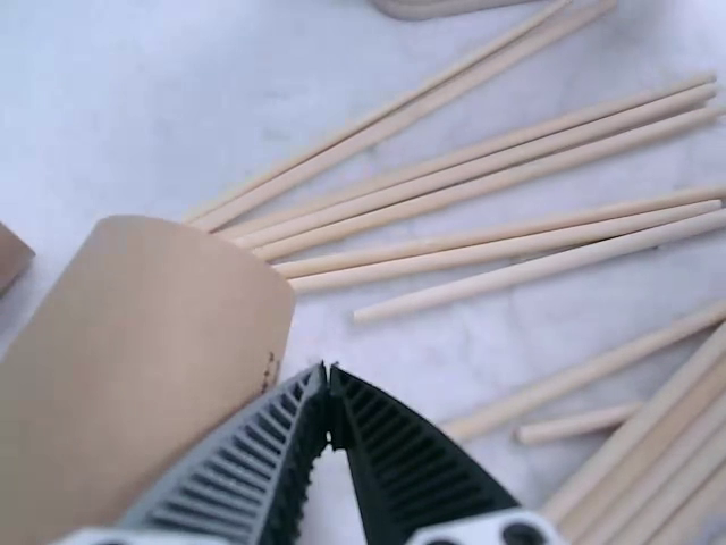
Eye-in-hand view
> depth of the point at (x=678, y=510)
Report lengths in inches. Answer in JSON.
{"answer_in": 5.4}
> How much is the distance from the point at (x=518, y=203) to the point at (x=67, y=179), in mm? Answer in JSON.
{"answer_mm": 170}
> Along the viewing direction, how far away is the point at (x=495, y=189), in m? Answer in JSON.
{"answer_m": 0.182}
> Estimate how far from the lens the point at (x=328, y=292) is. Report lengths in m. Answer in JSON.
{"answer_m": 0.176}
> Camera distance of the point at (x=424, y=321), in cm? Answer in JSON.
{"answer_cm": 16.9}
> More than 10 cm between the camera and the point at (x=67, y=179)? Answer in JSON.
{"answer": true}
